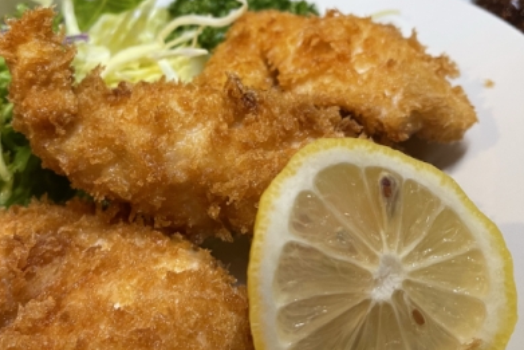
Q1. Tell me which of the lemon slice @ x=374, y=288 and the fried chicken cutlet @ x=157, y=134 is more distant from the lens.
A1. fried chicken cutlet

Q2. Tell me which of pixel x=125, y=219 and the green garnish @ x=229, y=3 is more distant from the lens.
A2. green garnish @ x=229, y=3

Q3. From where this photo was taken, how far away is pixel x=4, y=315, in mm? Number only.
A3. 209

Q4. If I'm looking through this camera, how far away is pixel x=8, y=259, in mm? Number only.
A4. 212

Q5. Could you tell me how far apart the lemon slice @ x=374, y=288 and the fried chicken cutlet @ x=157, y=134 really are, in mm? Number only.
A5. 64

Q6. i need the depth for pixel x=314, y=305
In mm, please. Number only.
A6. 185

